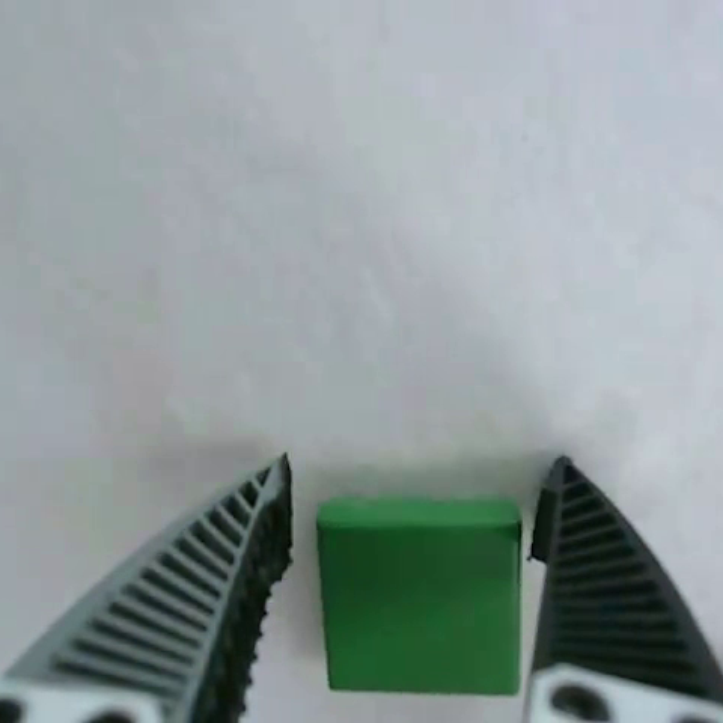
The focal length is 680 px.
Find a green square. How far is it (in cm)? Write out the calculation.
Position in the image: (417, 595)
Endpoints: (322, 594), (520, 597)
Size in the image = √((520 - 322)² + (597 - 594)²) = 198 px
Real size ≈ 3.4 cm
Depth = focal length · real size / size in the image = 680 · 3.4 / 198 = 11.7 cm
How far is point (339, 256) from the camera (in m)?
0.112
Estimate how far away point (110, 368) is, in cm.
12.2
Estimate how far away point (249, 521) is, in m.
0.106
